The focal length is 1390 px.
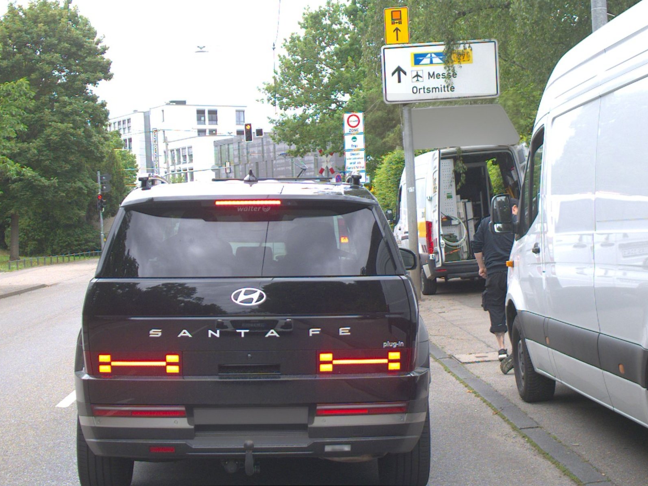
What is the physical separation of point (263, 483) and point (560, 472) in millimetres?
2030

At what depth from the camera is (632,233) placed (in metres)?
7.36

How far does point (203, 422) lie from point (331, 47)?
5718 cm

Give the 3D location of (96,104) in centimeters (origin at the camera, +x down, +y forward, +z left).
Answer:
(-593, 5974, 981)

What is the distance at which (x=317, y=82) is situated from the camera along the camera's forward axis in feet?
222

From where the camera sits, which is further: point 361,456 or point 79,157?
point 79,157

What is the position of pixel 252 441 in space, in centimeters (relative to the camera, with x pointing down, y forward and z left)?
(95, 667, 34)

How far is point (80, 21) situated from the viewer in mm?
60298

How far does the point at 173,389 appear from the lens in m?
6.60

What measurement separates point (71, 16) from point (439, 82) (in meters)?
39.1

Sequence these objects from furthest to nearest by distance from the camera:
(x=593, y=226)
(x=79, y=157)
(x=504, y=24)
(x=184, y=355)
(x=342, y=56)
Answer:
(x=342, y=56) > (x=79, y=157) > (x=504, y=24) > (x=593, y=226) > (x=184, y=355)

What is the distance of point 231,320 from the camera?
645 centimetres

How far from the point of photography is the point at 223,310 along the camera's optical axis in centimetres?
664

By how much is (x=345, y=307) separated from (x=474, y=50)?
1783 centimetres

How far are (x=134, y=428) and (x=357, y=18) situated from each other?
2392 inches

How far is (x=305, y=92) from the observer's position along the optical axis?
63070mm

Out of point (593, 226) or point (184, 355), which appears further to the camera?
point (593, 226)

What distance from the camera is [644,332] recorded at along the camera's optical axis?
7.13m

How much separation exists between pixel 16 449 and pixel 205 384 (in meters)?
3.13

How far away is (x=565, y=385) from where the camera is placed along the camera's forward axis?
31.5 ft

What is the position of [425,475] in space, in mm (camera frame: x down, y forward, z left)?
(1228, 7386, -536)

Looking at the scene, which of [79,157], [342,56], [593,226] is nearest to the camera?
[593,226]
